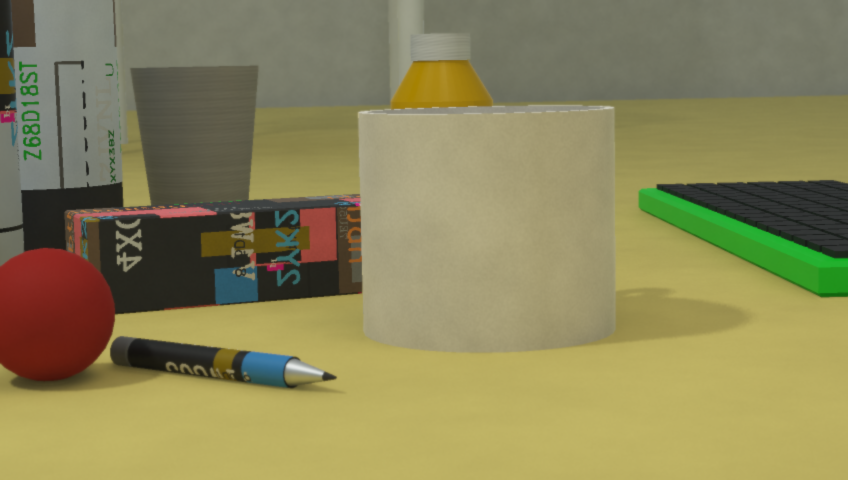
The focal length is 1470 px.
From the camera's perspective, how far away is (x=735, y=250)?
2.255 feet

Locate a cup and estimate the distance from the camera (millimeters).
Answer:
[196,131], 762 millimeters

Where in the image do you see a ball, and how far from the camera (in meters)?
[53,314], 0.422 meters

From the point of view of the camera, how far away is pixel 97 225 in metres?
0.555

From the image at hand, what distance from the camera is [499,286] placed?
1.538 ft

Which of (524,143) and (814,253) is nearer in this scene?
(524,143)

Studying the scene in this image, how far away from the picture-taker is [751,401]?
396 mm

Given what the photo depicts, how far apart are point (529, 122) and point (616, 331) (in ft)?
0.282

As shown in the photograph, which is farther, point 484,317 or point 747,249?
point 747,249

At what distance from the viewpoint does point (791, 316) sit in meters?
0.527

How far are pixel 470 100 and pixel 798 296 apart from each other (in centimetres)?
21.1

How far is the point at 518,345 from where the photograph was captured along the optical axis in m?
0.472

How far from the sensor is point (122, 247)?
55.9cm

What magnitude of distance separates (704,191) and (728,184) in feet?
0.169

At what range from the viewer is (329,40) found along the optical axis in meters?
3.757

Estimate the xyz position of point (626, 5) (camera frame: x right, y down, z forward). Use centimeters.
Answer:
(52.2, -60.5, 378.4)

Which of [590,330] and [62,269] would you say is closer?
[62,269]

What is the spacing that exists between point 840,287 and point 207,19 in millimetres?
3301

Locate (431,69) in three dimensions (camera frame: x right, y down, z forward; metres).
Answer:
(0.004, -0.084, 0.721)
